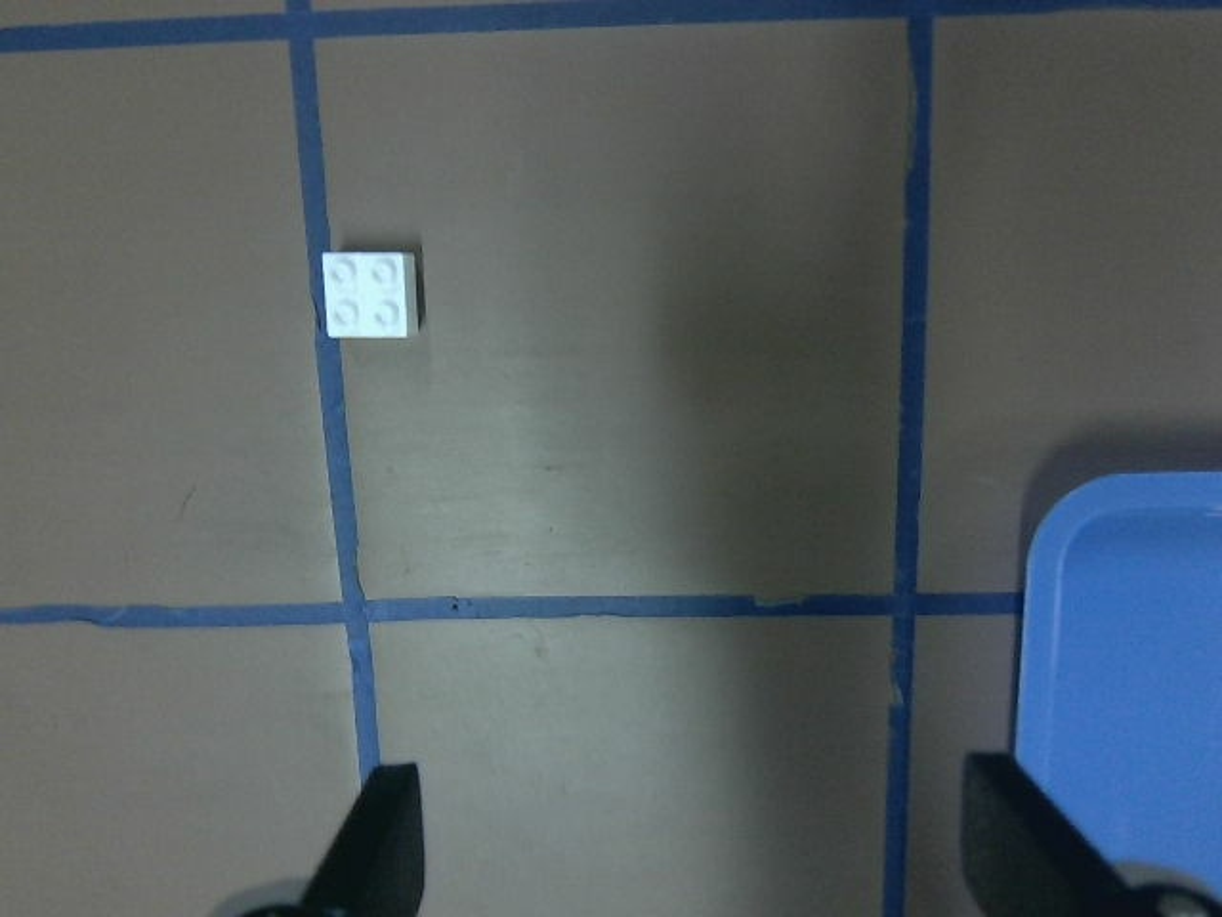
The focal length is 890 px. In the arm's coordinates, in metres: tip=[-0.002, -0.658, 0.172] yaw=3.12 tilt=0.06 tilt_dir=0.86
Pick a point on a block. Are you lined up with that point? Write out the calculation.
Block: pixel (367, 285)
Spot straight below the gripper: (669, 508)
Error right in the picture ≈ -0.122 m
Error up in the picture ≈ 0.097 m
Picture right, in the arm's axes = (cos(yaw), sin(yaw)) = (cos(3.12), sin(3.12)) = (-1.000, 0.022)
Picture up, in the arm's axes = (-sin(yaw), cos(yaw)) = (-0.022, -1.000)
Move = error right × picture right + error up × picture up = -0.122 × (-1.000, 0.022) + 0.097 × (-0.022, -1.000) = (0.120, -0.100) m
Goal = tip + move = (-0.002, -0.658) + (0.120, -0.100) = (0.118, -0.758) m
Length of the move = √(0.120² + (-0.100)²) = 0.156 m
Lined up (within 0.02 m)? 0.156 ≥ 0.02, so no
